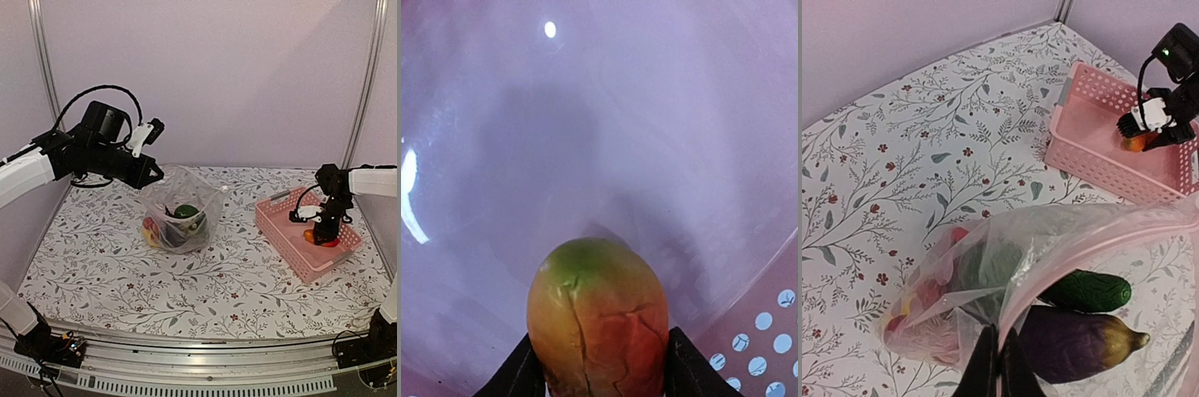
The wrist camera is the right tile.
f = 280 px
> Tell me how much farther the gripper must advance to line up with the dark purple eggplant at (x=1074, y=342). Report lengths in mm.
53 mm
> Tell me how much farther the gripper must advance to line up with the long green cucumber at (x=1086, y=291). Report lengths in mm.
89 mm
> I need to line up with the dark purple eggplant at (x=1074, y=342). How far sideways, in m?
0.054 m right
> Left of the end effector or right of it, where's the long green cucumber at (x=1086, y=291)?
right
